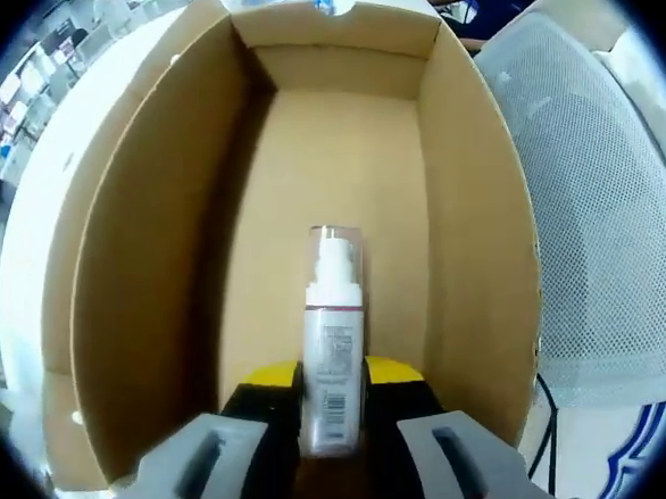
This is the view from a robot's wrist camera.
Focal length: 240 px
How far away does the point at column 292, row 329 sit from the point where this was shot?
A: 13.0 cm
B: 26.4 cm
A

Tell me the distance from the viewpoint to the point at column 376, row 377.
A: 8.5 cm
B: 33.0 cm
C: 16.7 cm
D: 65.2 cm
A

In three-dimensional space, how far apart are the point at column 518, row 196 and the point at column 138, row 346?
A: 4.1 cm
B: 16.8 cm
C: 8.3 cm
B

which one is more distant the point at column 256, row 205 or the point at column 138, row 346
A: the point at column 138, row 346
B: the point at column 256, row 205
B

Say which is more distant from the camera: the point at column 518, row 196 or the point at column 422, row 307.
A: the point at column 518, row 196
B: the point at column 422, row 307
B

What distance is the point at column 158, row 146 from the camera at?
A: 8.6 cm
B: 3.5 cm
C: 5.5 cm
A

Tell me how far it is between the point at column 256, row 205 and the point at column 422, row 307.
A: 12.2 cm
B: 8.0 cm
A

